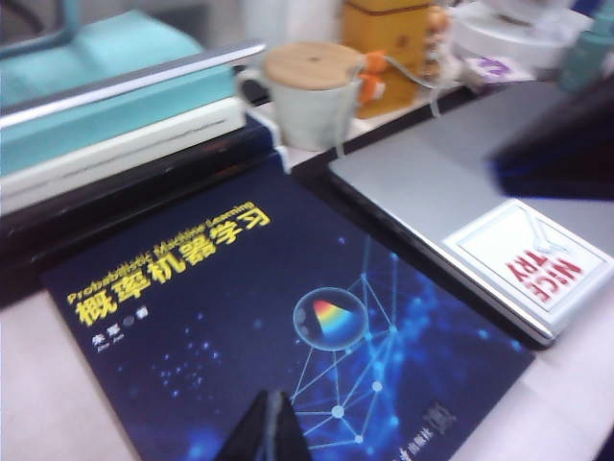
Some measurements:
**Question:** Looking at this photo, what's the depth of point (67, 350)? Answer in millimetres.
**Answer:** Its depth is about 284 millimetres.

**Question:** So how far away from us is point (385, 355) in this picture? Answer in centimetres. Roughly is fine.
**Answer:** Its depth is about 26 centimetres.

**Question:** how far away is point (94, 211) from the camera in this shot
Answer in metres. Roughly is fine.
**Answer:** Close to 0.33 metres.

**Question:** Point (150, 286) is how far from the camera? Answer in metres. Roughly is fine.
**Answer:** It's about 0.30 metres away.

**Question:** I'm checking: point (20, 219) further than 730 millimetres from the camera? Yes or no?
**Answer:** No.

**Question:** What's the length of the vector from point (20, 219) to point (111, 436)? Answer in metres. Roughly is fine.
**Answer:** About 0.16 metres.

